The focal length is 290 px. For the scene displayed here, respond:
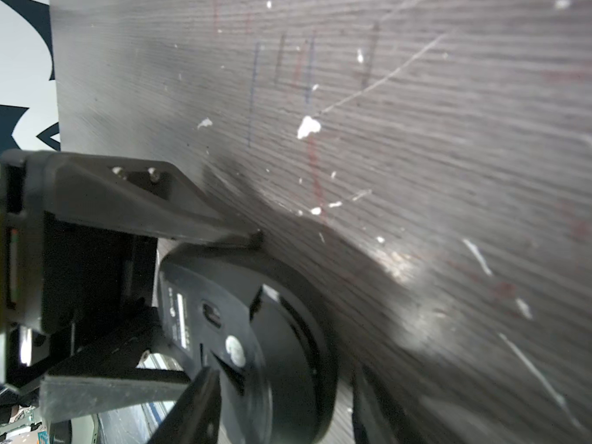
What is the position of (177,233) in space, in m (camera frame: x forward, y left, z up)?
(0.113, 0.046, -0.004)

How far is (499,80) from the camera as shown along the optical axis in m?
0.066

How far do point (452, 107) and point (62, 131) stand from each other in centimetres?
60.1

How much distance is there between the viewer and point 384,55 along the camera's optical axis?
0.083 m

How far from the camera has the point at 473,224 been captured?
73 mm

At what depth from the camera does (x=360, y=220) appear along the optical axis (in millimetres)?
96

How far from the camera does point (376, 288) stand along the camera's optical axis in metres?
0.095

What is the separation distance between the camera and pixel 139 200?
0.362 ft

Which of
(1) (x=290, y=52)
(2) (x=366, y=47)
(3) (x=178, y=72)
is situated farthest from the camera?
(3) (x=178, y=72)

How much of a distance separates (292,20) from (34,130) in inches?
25.45

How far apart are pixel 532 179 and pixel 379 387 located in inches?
2.55

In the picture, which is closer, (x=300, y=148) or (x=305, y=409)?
(x=305, y=409)

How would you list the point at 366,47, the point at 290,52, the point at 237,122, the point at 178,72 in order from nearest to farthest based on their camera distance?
the point at 366,47, the point at 290,52, the point at 237,122, the point at 178,72

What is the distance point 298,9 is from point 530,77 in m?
0.076

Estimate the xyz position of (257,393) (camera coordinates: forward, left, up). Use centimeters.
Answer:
(9.3, 1.2, -5.0)

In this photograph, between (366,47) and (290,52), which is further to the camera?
(290,52)

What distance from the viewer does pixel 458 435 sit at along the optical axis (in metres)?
0.083

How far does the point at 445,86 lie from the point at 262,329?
0.263 feet

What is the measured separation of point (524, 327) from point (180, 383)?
0.416 feet

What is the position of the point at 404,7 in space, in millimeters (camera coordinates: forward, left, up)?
(77, -29, 54)

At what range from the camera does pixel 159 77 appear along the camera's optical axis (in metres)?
0.187

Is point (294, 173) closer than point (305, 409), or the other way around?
point (305, 409)

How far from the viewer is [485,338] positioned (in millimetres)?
75
